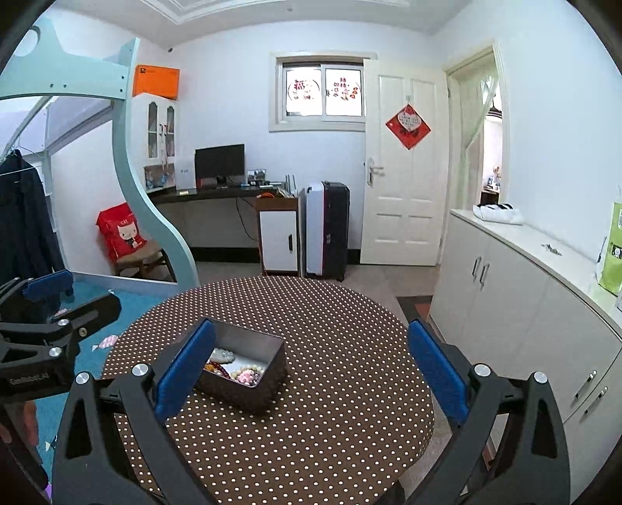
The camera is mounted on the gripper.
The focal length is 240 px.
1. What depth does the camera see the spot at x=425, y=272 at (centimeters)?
roughly 215.5 centimeters
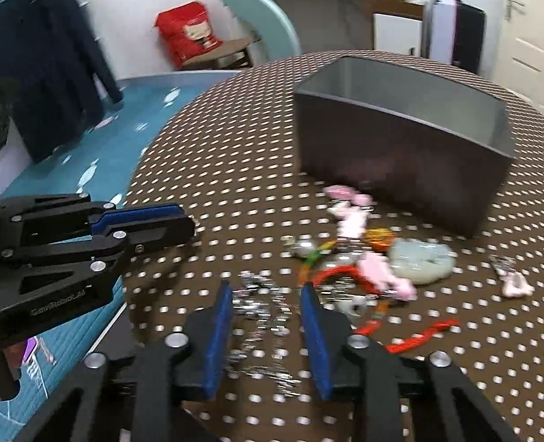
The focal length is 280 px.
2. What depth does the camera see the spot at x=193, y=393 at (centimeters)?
roughly 6.2 centimeters
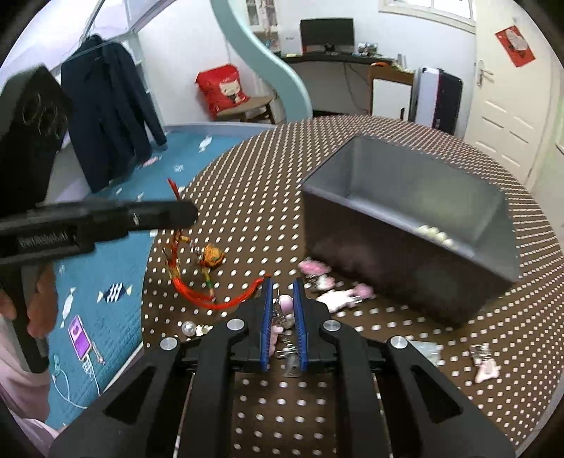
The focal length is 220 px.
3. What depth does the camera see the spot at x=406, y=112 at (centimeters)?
roughly 113.2 centimeters
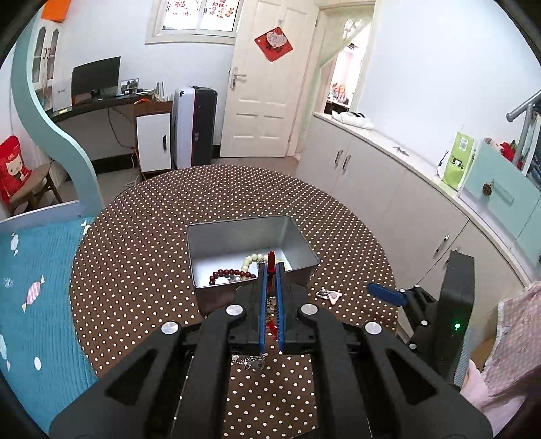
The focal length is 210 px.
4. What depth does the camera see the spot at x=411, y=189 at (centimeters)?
roughly 77.6 centimeters
